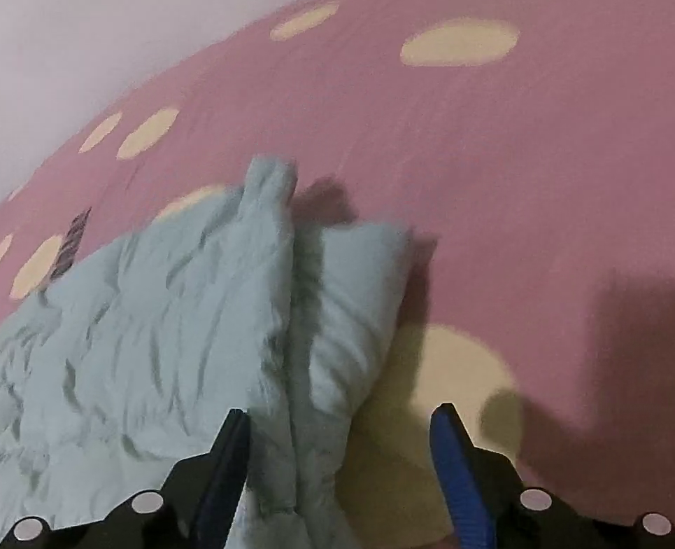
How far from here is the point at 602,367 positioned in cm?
13.6

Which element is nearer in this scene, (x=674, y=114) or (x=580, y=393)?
(x=580, y=393)

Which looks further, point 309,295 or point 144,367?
point 144,367

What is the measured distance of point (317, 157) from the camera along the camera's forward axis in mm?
292

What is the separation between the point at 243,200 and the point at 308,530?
0.504ft

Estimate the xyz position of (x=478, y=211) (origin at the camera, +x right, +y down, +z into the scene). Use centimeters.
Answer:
(7.0, -3.2, 20.6)

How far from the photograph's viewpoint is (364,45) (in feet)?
1.265

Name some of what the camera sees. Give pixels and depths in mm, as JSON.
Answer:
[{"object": "pale blue padded jacket", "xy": [141, 347], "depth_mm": 193}]

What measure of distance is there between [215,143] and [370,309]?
290mm

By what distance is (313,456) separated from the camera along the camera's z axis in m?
0.128

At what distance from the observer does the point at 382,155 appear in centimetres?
26.4

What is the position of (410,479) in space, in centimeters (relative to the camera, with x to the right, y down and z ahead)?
(2.6, 7.3, 14.0)

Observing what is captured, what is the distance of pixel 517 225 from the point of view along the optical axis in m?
0.191

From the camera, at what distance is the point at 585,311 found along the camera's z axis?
5.97 inches

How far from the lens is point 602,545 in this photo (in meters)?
0.057

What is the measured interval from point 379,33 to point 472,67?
14.5 cm

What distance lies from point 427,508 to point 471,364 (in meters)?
0.058

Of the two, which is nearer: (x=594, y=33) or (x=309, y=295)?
(x=309, y=295)
